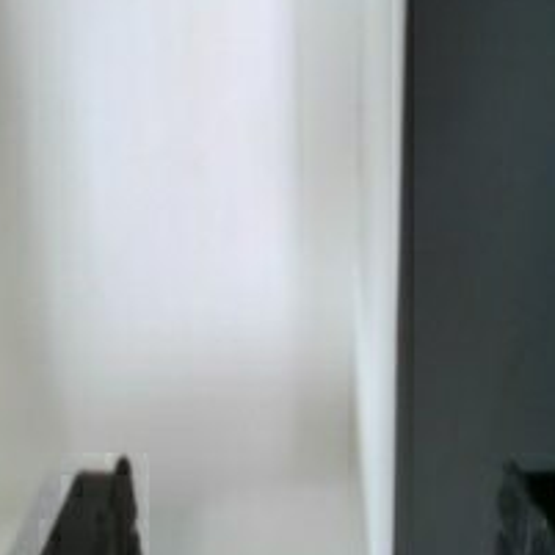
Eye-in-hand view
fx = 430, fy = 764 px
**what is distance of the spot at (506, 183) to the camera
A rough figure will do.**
Approx. 20 centimetres.

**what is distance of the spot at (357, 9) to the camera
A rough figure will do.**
Approx. 19 centimetres.

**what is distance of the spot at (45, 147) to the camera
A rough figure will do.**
Approx. 20 centimetres.

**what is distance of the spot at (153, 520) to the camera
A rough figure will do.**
Approx. 24 centimetres.

